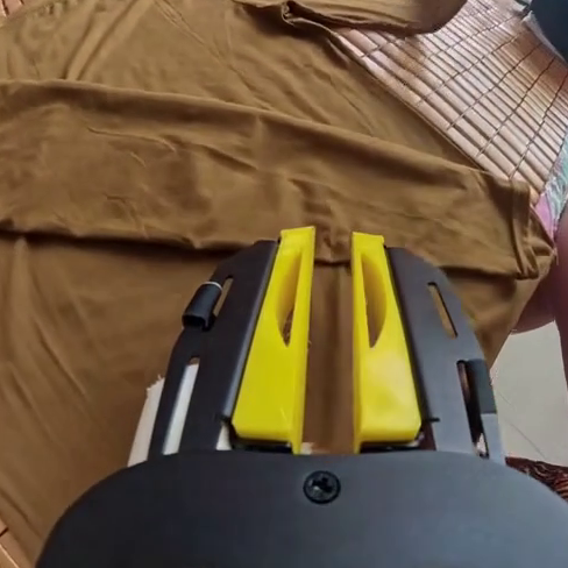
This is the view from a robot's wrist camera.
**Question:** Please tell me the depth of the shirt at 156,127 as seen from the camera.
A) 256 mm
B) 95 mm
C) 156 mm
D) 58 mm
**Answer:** A

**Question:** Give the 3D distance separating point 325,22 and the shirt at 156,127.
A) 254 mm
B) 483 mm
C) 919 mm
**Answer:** A

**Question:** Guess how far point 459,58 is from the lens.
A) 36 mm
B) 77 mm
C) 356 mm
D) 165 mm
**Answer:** C

